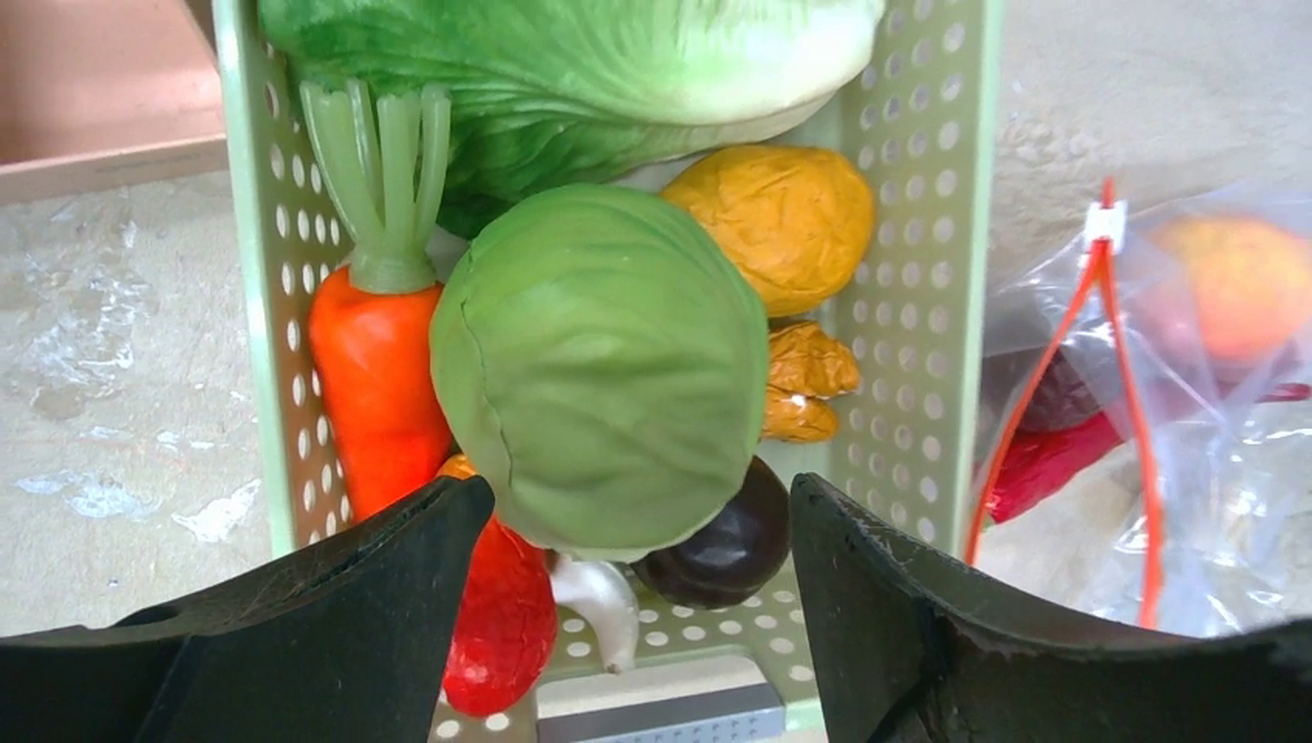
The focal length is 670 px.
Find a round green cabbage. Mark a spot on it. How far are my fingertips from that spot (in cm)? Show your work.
Where the fingertips would meet: at (632, 486), depth ≈ 14.8 cm
Round green cabbage: at (599, 336), depth ≈ 13.9 cm
Forward = object depth - fingertip depth = 13.9 - 14.8 = -0.9 cm
Right of the fingertips ≈ -0.6 cm
Down from the fingertips ≈ -3.3 cm
Straight-line distance = sqrt(forward^2 + right^2 + down^2) = sqrt((-0.9)^2 + (-0.6)^2 + (-3.3)^2) = 3.5 cm
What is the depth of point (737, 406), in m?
0.157
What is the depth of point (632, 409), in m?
0.142
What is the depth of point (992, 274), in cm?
30.7
